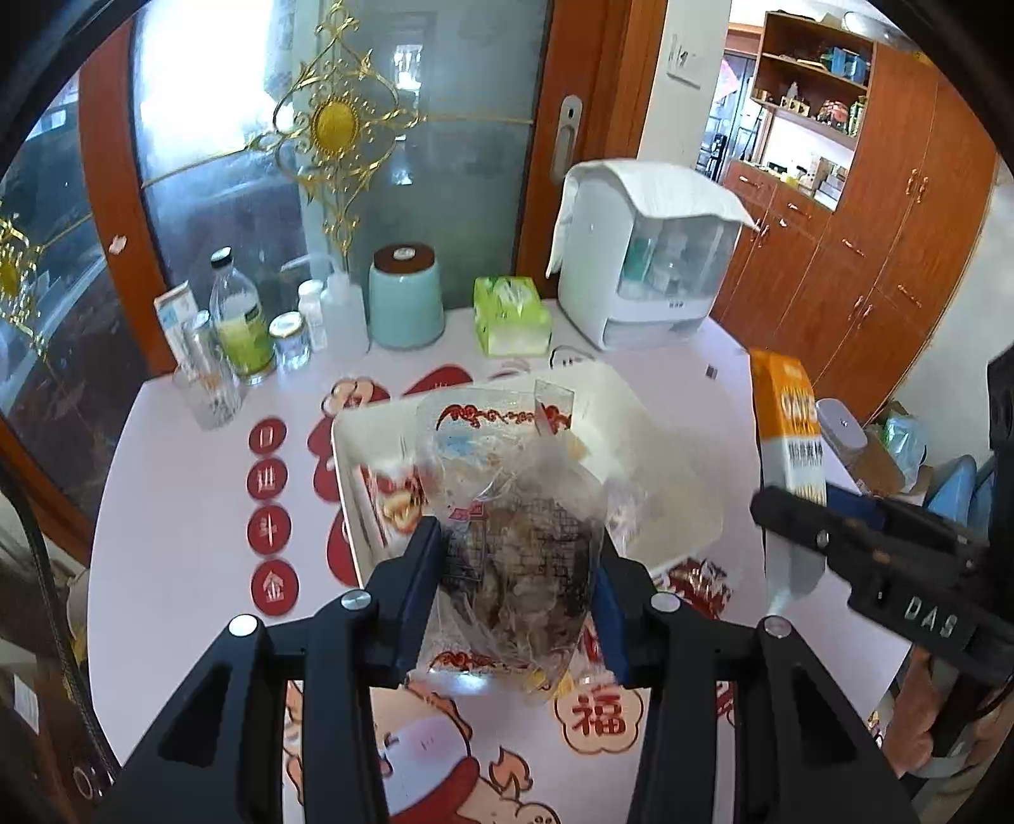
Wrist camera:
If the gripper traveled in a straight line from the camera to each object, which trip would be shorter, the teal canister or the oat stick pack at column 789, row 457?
the oat stick pack

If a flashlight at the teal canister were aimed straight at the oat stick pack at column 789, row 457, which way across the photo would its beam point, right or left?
right

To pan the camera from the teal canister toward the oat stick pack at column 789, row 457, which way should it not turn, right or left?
left

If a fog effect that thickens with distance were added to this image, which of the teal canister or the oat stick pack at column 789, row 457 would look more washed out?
the teal canister

